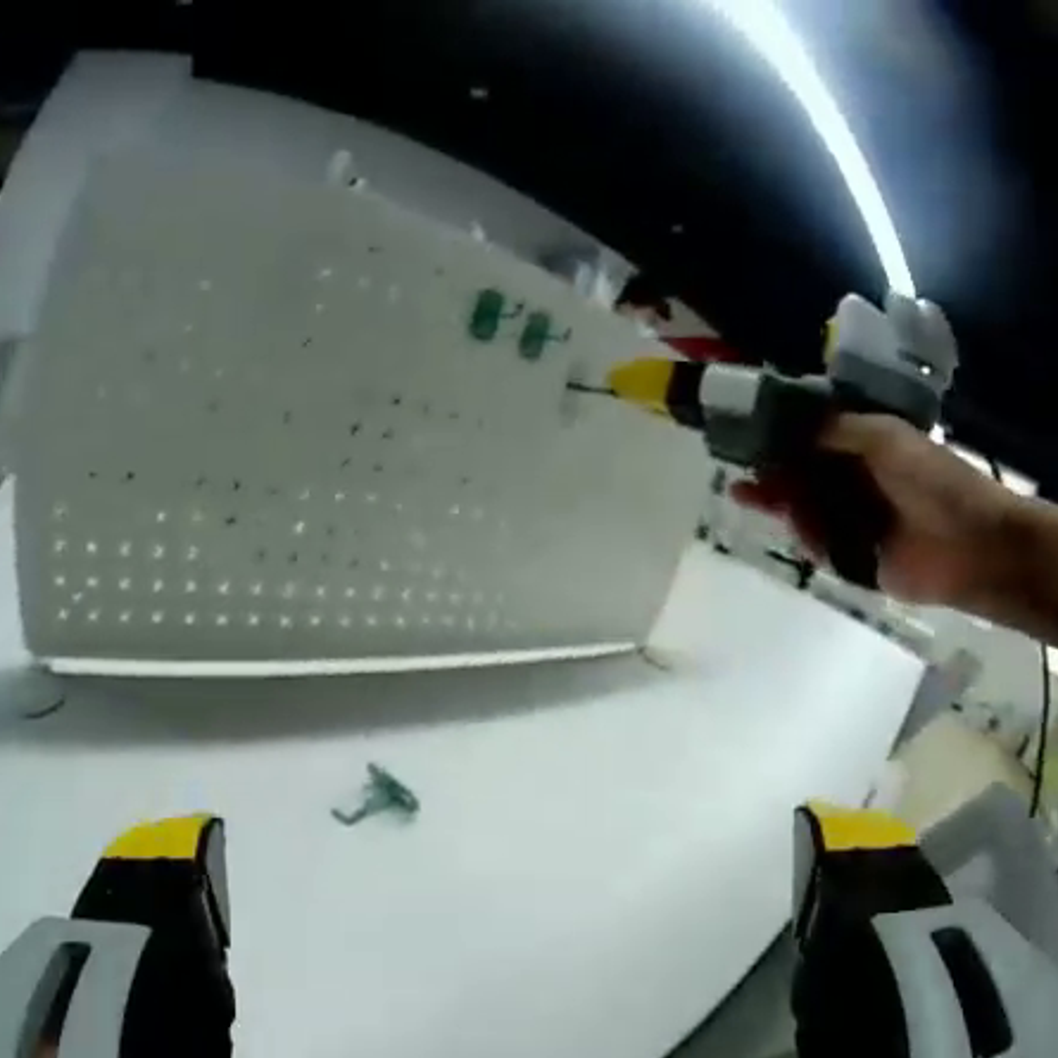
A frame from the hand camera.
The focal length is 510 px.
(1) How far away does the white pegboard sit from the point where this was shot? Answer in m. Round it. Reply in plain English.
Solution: Depth: 0.30 m.
